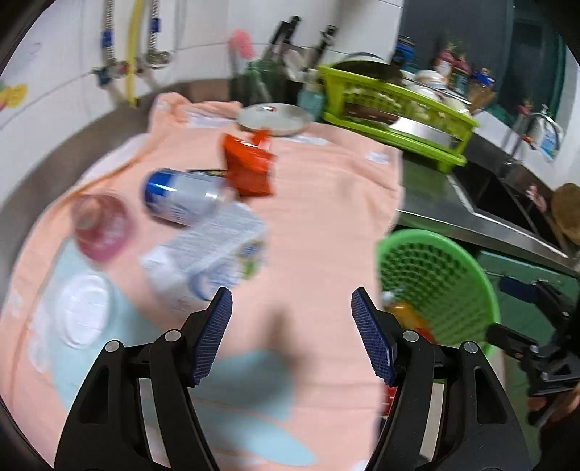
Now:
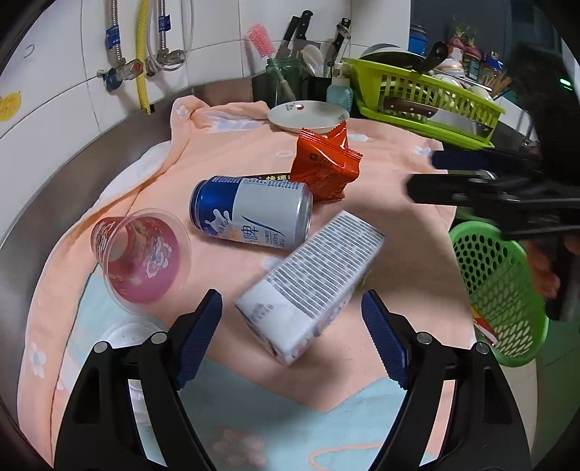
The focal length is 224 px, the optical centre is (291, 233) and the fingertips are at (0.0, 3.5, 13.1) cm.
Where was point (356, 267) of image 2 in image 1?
[221, 244]
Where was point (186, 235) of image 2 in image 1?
[137, 214]
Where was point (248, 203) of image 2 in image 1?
[176, 191]
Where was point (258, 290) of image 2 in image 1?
[154, 252]
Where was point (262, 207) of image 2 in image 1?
[185, 195]
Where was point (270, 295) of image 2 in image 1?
[160, 256]
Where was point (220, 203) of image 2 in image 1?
[158, 190]
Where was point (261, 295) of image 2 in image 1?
[155, 255]
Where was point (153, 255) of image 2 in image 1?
[112, 227]
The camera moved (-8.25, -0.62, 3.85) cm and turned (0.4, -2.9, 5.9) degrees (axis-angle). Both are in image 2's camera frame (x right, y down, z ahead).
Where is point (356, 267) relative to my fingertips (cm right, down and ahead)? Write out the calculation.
Match in image 1: (221, 244)
Lens distortion: small
Without the rotation = (221, 244) rotated by (-0.4, 2.9, -5.9) degrees = (235, 252)
Disparity in x = 235 - 356 = -121 px
Pixels from centre = 235 - 291 = -56 px
Depth = (focal length * move right - pixels from centre * move ahead) / disparity = (224 * (-8.25) - (-56) * 3.85) / (-121) = (-1848 - (-215.6)) / (-121) = -1632.4 / (-121) = 13.5 cm
Right of the camera = (x - centre x) * depth / focal length = (356 - 291) * 13.5 / 224 = 3.9 cm
Down from the camera = (y - centre y) * depth / focal length = (267 - 233) * 13.5 / 224 = 2.0 cm
From the fingertips = (right, down, depth) - fingertips = (3.9, 2.0, 13.5) - (0.0, 3.5, 13.1) = (3.9, -1.5, 0.4) cm
Between the fingers? maybe
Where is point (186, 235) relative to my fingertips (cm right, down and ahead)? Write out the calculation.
Match in image 1: (137, 214)
Lens distortion: too large to triangulate
Depth by eye ≈ 20.0 cm
Right of the camera ≈ -10.2 cm
Down from the camera ≈ 0.2 cm
From the fingertips = (right, down, depth) - fingertips = (-10.2, 0.2, 20.0) - (0.0, 3.5, 13.1) = (-10.2, -3.3, 6.9) cm
Between the fingers? no
